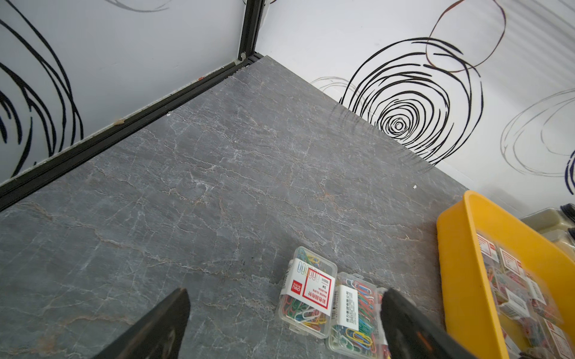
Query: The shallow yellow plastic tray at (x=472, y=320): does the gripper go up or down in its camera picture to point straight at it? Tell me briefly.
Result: Looks like down.
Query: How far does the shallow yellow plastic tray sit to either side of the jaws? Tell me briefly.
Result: Approximately 8.3 inches to the right.
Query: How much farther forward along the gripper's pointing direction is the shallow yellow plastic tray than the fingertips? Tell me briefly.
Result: 2.9 inches or so.
